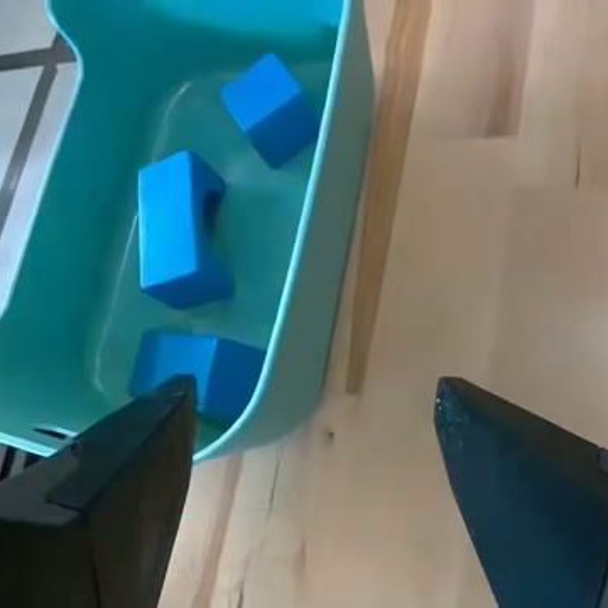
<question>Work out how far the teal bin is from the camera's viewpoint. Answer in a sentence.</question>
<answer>By my estimate, the teal bin is 0.225 metres from the camera.</answer>
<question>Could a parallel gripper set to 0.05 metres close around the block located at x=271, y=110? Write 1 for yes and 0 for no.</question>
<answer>1</answer>
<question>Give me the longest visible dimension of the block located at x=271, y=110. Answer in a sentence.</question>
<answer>The estimated length of the block located at x=271, y=110 is 0.040 metres.</answer>
